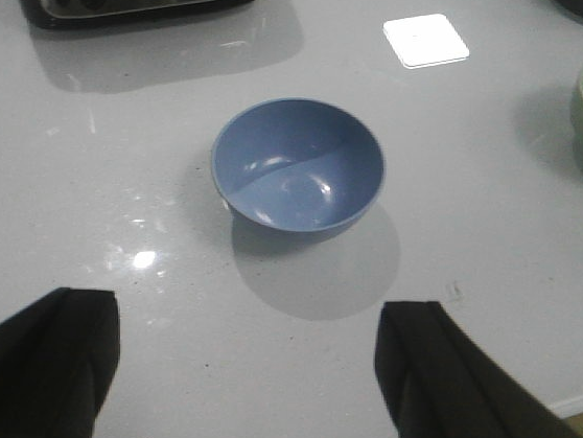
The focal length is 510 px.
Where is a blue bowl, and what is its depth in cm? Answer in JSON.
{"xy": [299, 166], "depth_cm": 45.6}
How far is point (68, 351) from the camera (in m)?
0.089
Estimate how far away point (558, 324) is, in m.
0.378
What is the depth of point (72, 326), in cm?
9.5
